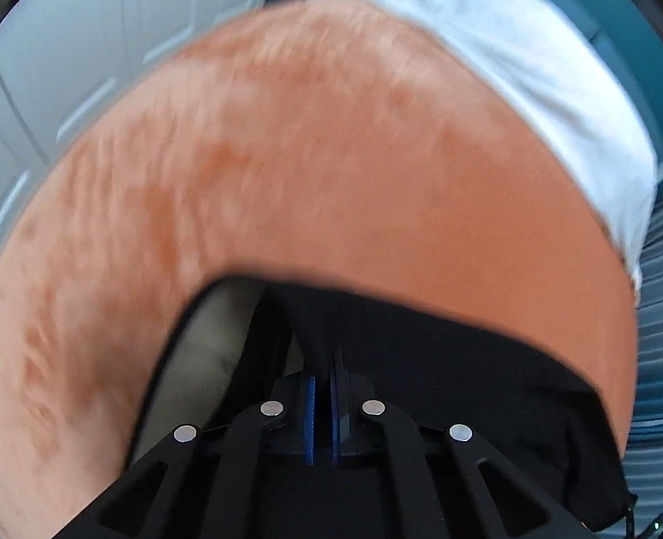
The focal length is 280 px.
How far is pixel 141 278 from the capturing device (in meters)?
0.15

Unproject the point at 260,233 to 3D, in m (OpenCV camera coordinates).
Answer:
(-0.048, -0.025, 0.184)

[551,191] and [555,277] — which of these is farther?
[551,191]

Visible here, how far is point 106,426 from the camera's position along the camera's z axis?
0.364 feet

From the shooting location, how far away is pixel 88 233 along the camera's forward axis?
0.446 feet

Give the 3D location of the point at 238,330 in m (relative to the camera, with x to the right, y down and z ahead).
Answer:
(-0.057, 0.037, 0.162)

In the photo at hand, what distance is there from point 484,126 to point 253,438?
483 millimetres

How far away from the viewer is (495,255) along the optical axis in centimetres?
27.0

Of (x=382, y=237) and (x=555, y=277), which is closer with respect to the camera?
(x=382, y=237)

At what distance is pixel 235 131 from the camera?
196mm

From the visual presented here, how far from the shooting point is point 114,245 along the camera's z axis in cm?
14.3

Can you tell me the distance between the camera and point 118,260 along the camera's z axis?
5.58 inches

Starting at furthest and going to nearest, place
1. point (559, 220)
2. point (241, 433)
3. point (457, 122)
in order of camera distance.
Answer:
point (559, 220) > point (457, 122) > point (241, 433)

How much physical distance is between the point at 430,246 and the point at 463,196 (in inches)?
3.58

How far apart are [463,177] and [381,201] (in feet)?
0.44

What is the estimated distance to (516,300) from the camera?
26.8cm

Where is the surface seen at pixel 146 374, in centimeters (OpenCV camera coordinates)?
(-11.1, 6.2, 13.2)

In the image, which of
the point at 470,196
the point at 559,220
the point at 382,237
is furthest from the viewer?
the point at 559,220

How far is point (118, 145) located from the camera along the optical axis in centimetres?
15.7

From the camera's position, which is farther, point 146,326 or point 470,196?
point 470,196

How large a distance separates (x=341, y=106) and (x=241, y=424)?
0.28 meters

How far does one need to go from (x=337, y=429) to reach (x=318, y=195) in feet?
0.56

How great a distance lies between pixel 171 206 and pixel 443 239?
0.23m
